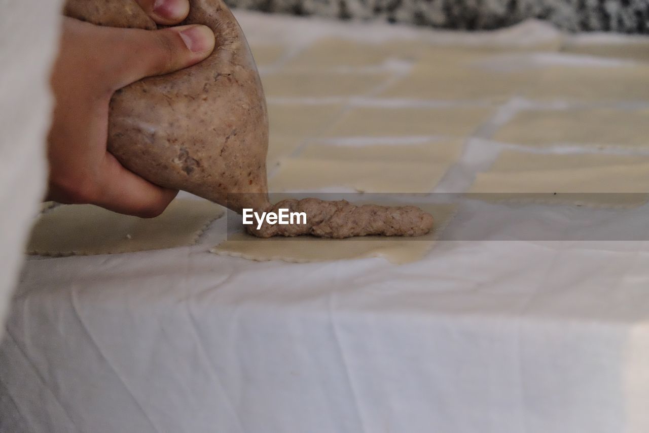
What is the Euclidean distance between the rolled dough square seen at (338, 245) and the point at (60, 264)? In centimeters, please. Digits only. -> 14.1
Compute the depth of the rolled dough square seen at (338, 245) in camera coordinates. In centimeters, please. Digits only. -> 53.0
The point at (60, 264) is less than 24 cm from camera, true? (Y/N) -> N.
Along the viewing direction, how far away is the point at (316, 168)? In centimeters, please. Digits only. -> 65.6
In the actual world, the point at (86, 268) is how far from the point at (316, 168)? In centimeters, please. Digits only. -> 17.8
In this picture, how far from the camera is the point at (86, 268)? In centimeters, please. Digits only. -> 53.1
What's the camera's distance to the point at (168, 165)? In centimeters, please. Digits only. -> 50.7
